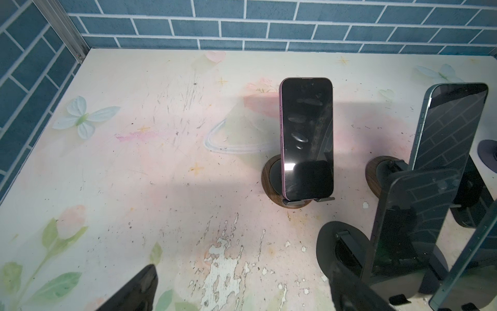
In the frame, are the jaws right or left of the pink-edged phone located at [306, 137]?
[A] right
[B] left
B
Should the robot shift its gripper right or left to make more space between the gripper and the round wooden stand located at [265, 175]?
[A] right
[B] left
B
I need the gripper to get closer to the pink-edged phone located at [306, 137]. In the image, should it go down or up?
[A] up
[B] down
A
